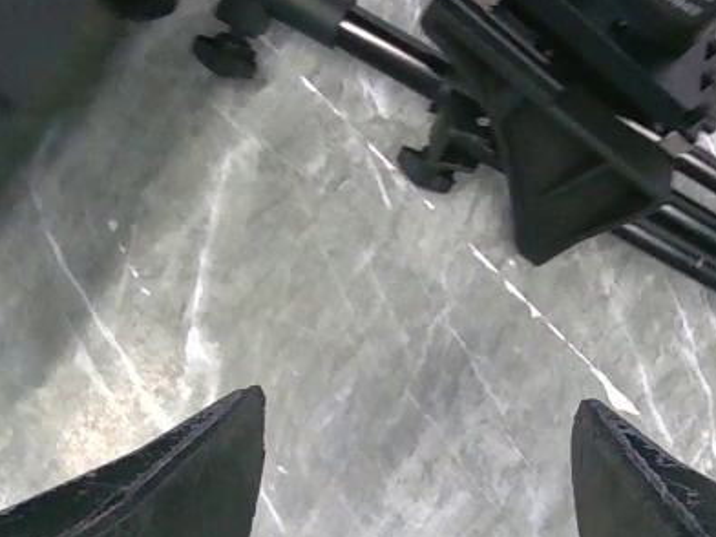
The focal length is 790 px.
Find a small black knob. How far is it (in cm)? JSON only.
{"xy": [227, 55], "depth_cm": 31.5}
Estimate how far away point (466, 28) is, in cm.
25.5
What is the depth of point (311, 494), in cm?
32.6
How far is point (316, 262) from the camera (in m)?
0.336
